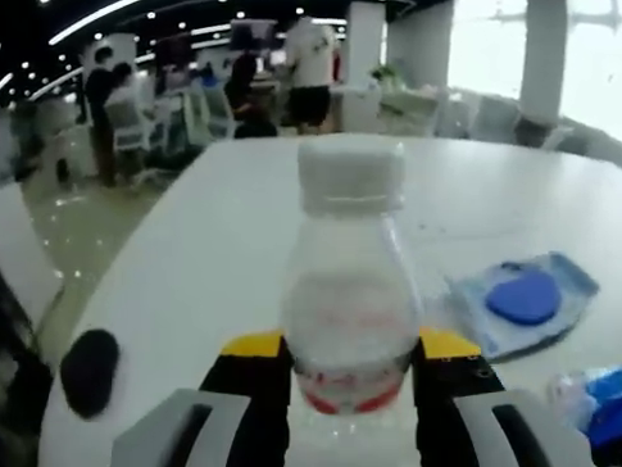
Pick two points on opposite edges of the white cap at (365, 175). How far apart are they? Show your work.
Physical span ≈ 2.8 cm
Edge pixels: (299, 175), (403, 175)
Apparent span = 403 - 299 = 104 px
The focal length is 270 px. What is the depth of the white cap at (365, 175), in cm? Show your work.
Depth = focal length · physical span / apparent span = 270 · 2.8 / 104 = 7.3 cm
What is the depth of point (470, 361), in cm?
7.5
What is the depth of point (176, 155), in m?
2.383
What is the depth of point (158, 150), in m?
2.152
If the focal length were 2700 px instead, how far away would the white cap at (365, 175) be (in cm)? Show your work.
Depth = focal length · physical span / apparent span = 2700 · 2.8 / 104 = 72.7 cm
